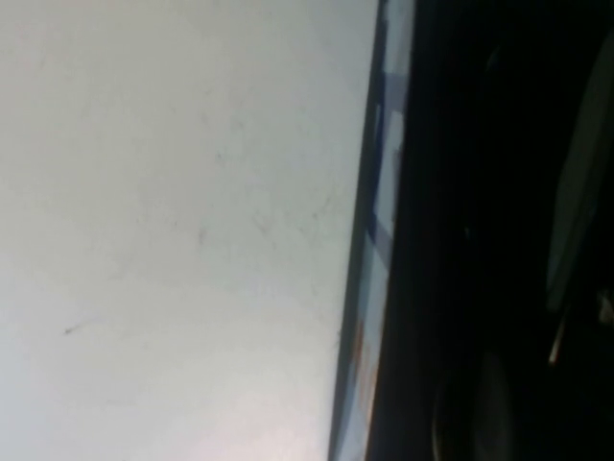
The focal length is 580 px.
Q1. How far from the camera would you say the spot at (x=189, y=304) is?
a) 71 mm
b) 156 mm
c) 15 mm
d) 33 mm
A1. b

Q2. Report the depth value at the spot at (x=81, y=377).
a) 161 mm
b) 107 mm
A2. a

Q3. Distance from the spot at (x=19, y=348) to the spot at (x=120, y=353)?
a) 6 mm
b) 27 mm
c) 12 mm
A3. b

Q4. Quick check: how far is the spot at (x=189, y=304) from the spot at (x=121, y=157)?
a) 42 mm
b) 22 mm
A4. a

Q5. Is the separation between the spot at (x=121, y=157) and the camera under 210 mm?
a) No
b) Yes
A5. b

Q6. The spot at (x=120, y=353) is how far from the camera?
a) 106 mm
b) 241 mm
c) 70 mm
d) 160 mm
A6. d

